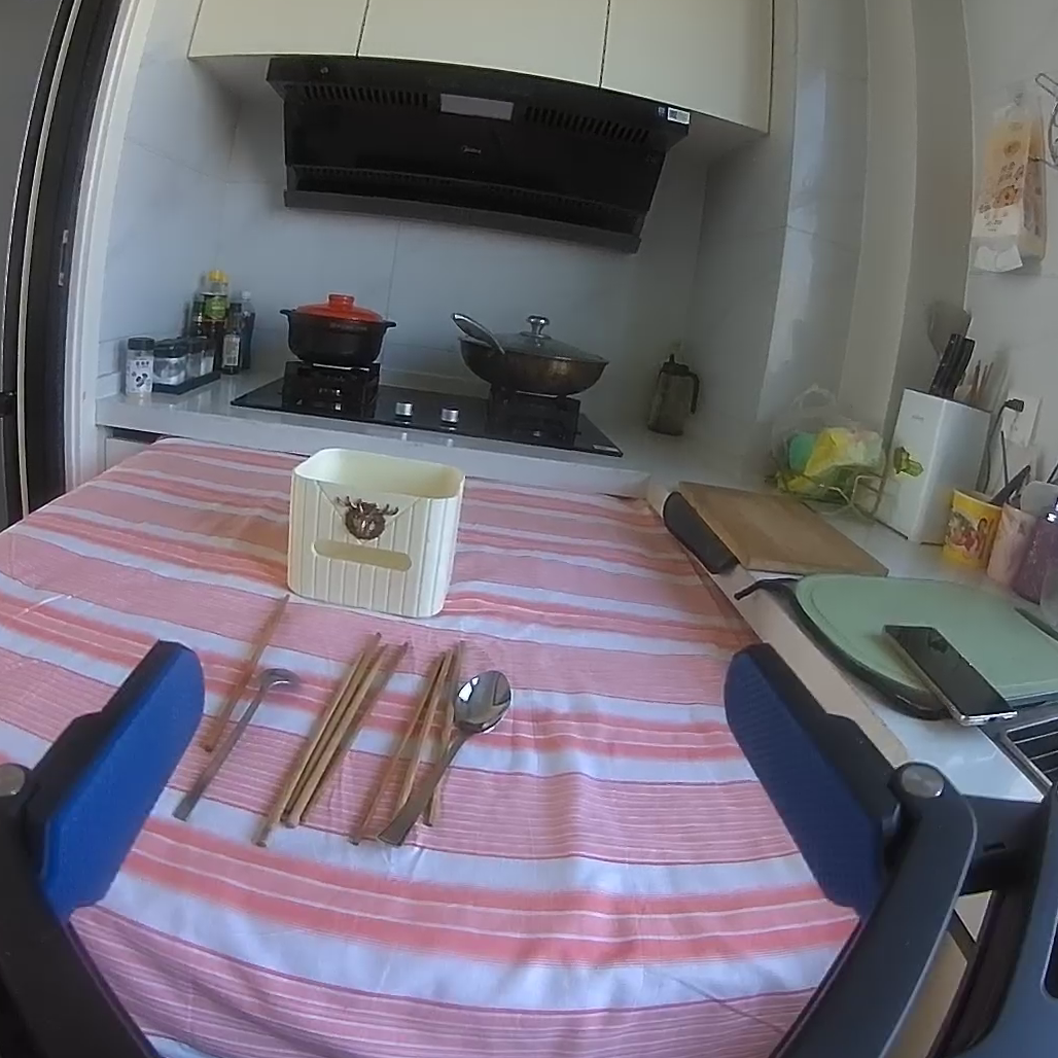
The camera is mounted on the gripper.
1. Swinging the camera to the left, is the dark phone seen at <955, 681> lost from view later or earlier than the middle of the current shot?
earlier
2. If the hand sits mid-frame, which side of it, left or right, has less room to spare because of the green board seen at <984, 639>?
right
